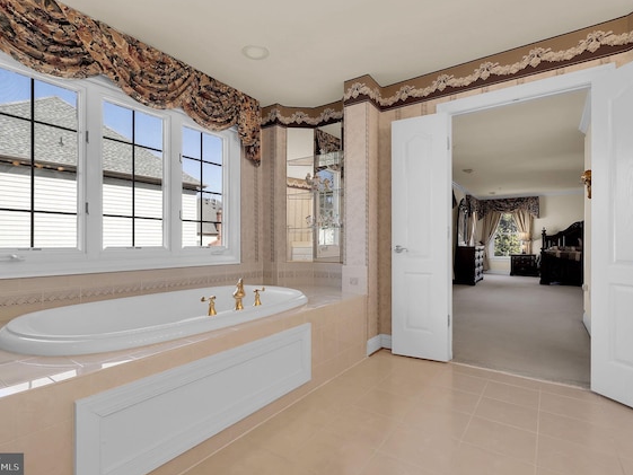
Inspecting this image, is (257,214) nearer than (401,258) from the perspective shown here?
No

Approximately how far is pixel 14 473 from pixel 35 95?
214 centimetres

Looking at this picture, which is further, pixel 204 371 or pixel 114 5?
pixel 114 5

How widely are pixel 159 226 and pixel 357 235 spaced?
1.68 m

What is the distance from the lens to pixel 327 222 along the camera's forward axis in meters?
3.59

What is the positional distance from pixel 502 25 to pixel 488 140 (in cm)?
282

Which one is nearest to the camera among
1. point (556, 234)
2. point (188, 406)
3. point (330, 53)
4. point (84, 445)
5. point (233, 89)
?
point (84, 445)

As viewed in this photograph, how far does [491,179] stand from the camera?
8012 mm

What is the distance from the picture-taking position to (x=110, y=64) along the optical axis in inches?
91.8

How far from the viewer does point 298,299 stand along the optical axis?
2.46m

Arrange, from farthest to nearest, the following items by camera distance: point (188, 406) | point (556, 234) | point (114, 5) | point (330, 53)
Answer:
point (556, 234) > point (330, 53) > point (114, 5) > point (188, 406)

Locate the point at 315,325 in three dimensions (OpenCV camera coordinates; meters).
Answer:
(-0.01, 0.60, 2.41)

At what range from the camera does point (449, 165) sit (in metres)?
2.93

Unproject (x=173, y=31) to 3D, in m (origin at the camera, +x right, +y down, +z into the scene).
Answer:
(-1.00, -1.43, 2.43)

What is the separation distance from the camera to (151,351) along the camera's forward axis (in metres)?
1.45

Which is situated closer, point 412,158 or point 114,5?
point 114,5

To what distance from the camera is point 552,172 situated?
7278 mm

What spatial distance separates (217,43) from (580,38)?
2568 millimetres

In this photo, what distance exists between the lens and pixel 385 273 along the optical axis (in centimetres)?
330

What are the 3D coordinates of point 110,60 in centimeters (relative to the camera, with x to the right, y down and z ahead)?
(-138, -119, 234)

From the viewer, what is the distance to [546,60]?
264cm

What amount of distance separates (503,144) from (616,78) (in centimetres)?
314

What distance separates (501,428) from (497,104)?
2298mm
